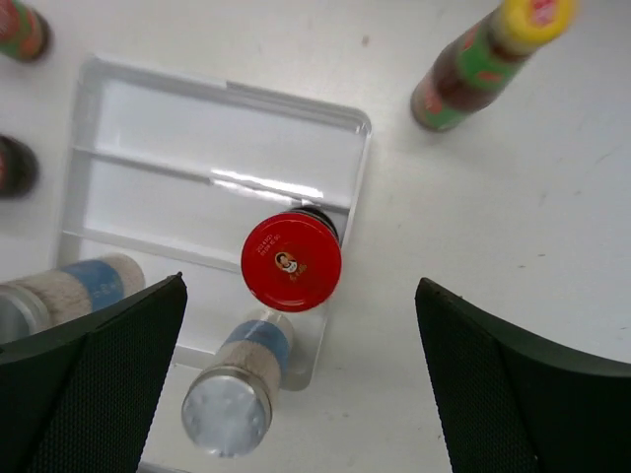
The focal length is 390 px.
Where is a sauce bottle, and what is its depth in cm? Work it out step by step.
Pixel: (471, 71)
Opposite edges: (468, 31), (513, 76)
Apparent size = sqrt((513 - 468)**2 + (76 - 31)**2) = 64 px
Physical size ~ 3.8 cm
Depth = focal length * physical size / apparent size = 390 * 3.8 / 64 = 23.2 cm
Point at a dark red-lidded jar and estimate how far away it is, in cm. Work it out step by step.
Pixel: (290, 255)
Opposite edges: (245, 279), (340, 245)
Apparent size = sqrt((340 - 245)**2 + (279 - 245)**2) = 101 px
Physical size ~ 6.6 cm
Depth = focal length * physical size / apparent size = 390 * 6.6 / 101 = 25.5 cm
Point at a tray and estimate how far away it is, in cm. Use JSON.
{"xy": [184, 160], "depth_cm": 37.9}
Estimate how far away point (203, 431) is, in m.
0.251
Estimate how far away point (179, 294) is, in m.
0.146
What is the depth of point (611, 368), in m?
0.067
